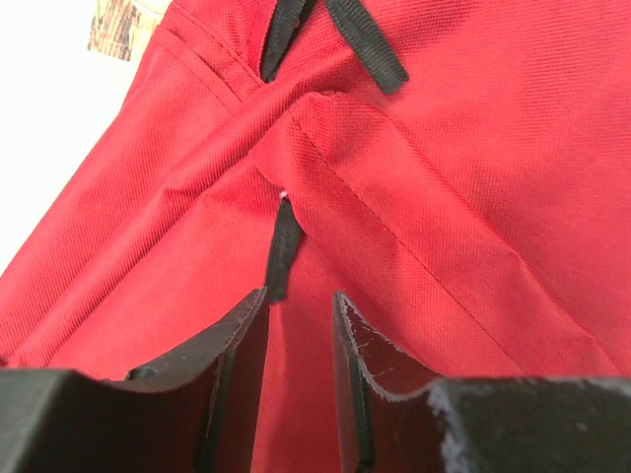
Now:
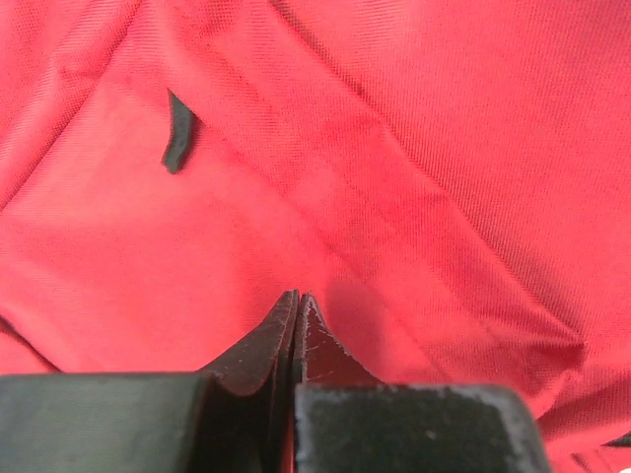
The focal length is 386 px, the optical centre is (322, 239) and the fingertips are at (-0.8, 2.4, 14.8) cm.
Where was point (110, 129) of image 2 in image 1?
[204, 246]
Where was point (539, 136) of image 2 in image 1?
out of view
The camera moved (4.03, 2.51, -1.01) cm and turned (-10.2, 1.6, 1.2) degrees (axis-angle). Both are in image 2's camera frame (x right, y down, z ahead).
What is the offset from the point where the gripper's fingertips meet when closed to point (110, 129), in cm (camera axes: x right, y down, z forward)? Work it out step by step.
Same point in image 1: (204, 246)
Lens distortion: small
With the camera's turn undone = (204, 246) rotated by (10.2, -1.6, -1.2) degrees = (190, 179)
Disparity in x = 190 − 110 = 80 px
Pixels from centre = 190 − 322 = -132 px
Depth = (focal length × move right − pixels from centre × move ahead) / disparity = (386 × 4.03 − (-132) × (-1.01)) / 80 = (1555.58 − 133.32) / 80 = 1422.26 / 80 = 17.8 cm
Right of the camera = (x − centre x) × depth / focal length = (110 − 322) × 17.8 / 386 = -9.8 cm
Down from the camera = (y − centre y) × depth / focal length = (129 − 239) × 17.8 / 386 = -5.1 cm
From the fingertips = (right, down, depth) − fingertips = (-9.8, -5.1, 17.8) − (-0.8, 2.4, 14.8) = (-9.0, -7.5, 3.0) cm
If I closed now, would that point be between the fingertips? no
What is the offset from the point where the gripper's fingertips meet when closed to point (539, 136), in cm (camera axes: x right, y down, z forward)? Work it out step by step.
Same point in image 1: out of view, so can't triangulate
Estimated depth ≈ 13.8 cm
Right of the camera = (x − centre x) × depth / focal length = (539 − 322) × 13.8 / 386 = 7.8 cm
Down from the camera = (y − centre y) × depth / focal length = (136 − 239) × 13.8 / 386 = -3.7 cm
From the fingertips = (right, down, depth) − fingertips = (7.8, -3.7, 13.8) − (-0.8, 2.4, 14.8) = (8.6, -6.1, -1.0) cm
If I closed now, would that point be between the fingertips? no
